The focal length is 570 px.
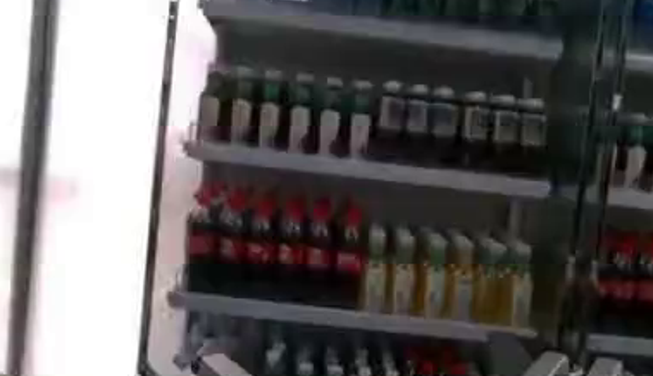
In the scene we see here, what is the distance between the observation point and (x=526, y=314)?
4.473 ft

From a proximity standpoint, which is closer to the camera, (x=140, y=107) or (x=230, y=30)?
(x=230, y=30)

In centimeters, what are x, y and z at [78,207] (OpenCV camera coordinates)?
(-85.3, 6.9, 197.6)

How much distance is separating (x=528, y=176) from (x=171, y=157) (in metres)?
0.868

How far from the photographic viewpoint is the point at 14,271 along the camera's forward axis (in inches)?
76.81

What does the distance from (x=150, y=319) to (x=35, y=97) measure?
1.081 m

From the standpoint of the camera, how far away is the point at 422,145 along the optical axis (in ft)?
4.660

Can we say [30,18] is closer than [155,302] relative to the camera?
No

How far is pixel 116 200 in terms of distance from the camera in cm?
197.3

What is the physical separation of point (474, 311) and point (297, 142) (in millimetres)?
597

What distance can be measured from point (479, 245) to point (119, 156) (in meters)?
1.252

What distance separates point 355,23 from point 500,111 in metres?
0.417

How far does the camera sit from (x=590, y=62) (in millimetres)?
1267

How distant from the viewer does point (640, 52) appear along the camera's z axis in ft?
4.684

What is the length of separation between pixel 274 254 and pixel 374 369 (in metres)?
0.387

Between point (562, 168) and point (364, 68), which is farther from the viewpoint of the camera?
point (364, 68)

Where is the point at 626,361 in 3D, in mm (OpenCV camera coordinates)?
(842, 486, 1551)

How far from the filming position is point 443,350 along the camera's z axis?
4.828 ft

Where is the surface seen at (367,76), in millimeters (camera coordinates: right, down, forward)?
(120, -319, 1644)

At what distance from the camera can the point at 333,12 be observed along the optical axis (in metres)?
1.421

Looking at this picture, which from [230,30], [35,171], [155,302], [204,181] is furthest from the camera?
[35,171]

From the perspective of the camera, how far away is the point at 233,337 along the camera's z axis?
151.8cm

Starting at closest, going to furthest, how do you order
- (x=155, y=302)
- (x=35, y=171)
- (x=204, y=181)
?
(x=155, y=302)
(x=204, y=181)
(x=35, y=171)
